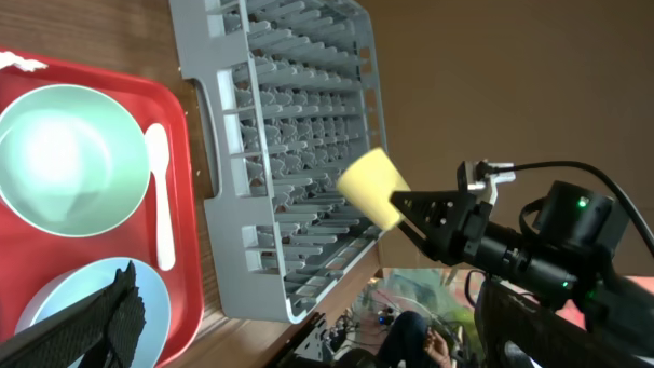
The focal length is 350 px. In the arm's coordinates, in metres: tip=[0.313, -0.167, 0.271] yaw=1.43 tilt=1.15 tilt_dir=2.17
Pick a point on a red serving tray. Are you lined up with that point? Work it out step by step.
Red serving tray: pixel (17, 256)
Where the gripper would land if it went straight down: left of the image
Error right in the image ~ 0.036 m
Error up in the image ~ 0.003 m
Image right, in the arm's axes = (cos(yaw), sin(yaw)) = (cos(1.43), sin(1.43)) = (0.140, 0.990)
Image up, in the arm's axes = (-sin(yaw), cos(yaw)) = (-0.990, 0.140)
Move = error right * image right + error up * image up = 0.036 * (0.140, 0.990) + 0.003 * (-0.990, 0.140) = (0.002, 0.036) m
Goal = tip + move = (0.313, -0.167) + (0.002, 0.036) = (0.315, -0.131) m
Length of the move = sqrt(0.002**2 + 0.036**2) = 0.036 m
Lined up (within 0.02 m)? 0.036 >= 0.02, so no
